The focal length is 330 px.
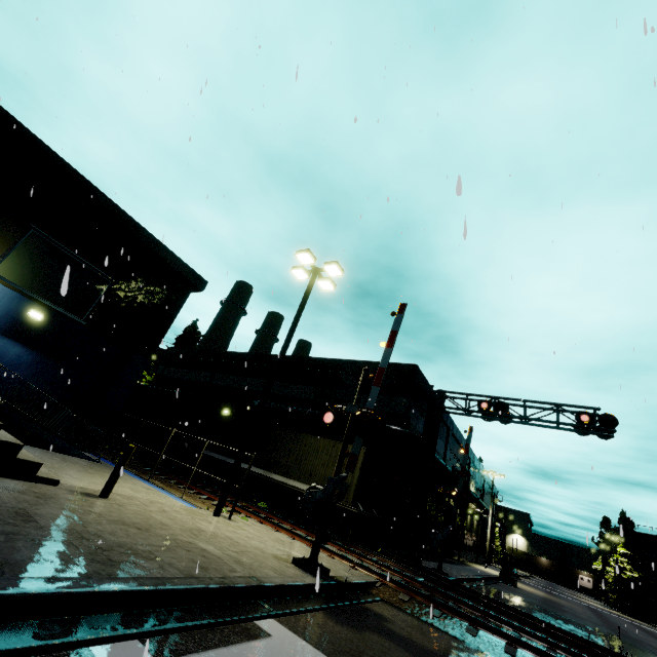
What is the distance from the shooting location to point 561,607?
24.8m

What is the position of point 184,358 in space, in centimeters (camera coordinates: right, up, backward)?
(-1618, -340, -3684)

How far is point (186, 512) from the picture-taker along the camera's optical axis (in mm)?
9148

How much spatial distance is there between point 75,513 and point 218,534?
3.32 meters

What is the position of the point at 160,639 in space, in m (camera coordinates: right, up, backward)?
(-1.82, -3.37, -3.56)

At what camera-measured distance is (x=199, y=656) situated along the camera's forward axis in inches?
138

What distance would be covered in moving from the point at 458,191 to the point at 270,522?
1304 centimetres

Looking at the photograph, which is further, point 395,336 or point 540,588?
point 540,588

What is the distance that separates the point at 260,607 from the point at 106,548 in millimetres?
2466

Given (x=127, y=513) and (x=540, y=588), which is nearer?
(x=127, y=513)

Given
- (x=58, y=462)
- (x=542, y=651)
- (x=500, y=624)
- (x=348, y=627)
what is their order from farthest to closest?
1. (x=58, y=462)
2. (x=500, y=624)
3. (x=542, y=651)
4. (x=348, y=627)

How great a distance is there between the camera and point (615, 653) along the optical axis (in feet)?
35.2

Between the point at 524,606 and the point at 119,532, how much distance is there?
21635 millimetres

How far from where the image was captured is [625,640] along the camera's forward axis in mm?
18562

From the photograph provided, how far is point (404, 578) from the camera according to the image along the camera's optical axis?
10.7m

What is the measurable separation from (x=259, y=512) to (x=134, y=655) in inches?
501

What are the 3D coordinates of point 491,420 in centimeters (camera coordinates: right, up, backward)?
(893, -504, -1803)

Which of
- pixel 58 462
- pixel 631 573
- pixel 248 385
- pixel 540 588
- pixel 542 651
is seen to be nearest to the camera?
pixel 542 651

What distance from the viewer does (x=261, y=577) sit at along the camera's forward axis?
19.0 feet

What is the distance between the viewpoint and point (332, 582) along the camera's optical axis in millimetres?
7172

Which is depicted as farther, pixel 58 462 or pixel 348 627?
pixel 58 462

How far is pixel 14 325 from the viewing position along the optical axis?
13891 mm

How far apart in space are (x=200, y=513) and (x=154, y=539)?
4283mm
